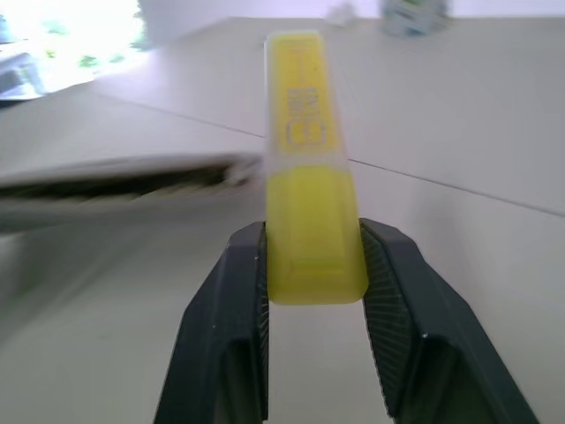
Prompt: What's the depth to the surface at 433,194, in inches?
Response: 8.9 in.

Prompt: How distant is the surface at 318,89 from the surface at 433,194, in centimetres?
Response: 14.1 cm.

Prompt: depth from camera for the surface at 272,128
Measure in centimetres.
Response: 11.0 cm.

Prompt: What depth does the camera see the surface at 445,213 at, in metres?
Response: 0.211 m.

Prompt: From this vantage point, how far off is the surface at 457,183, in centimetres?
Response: 23.0 cm.

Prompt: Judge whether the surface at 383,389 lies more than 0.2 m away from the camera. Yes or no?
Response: No.

